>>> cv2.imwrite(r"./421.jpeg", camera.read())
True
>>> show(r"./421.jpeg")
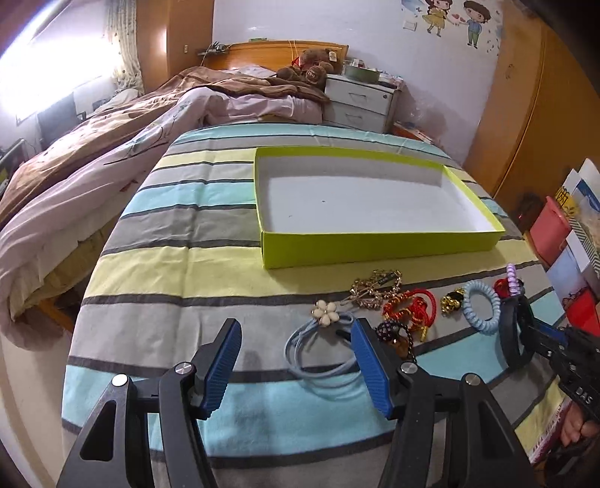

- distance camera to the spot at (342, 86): 100.1 centimeters
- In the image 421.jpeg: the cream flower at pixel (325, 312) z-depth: 13.7 centimeters
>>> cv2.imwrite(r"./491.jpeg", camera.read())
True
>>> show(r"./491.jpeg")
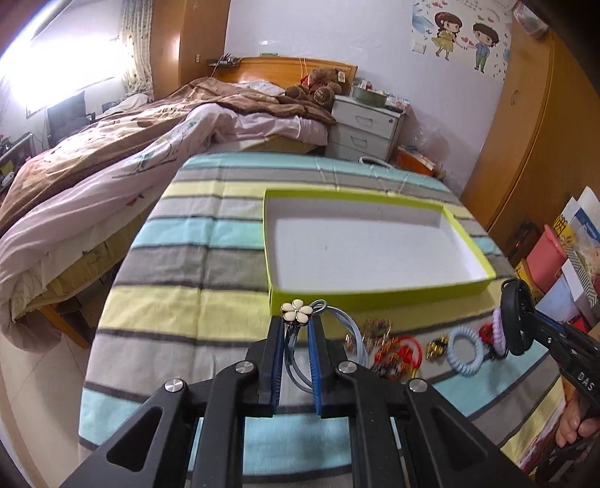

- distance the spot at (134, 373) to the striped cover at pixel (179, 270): 10.5 centimeters
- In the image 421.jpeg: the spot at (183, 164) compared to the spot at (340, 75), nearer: the spot at (183, 164)
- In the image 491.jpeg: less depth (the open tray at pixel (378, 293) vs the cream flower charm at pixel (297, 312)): the cream flower charm
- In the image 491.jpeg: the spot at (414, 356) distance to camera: 17.3 centimeters
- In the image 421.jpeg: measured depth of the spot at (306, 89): 103.0 centimeters
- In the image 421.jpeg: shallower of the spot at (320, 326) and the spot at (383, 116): the spot at (320, 326)
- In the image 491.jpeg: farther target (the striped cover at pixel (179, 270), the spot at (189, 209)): the spot at (189, 209)
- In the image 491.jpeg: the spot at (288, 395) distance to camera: 14.3 centimeters
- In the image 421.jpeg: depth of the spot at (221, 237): 18.4 centimeters
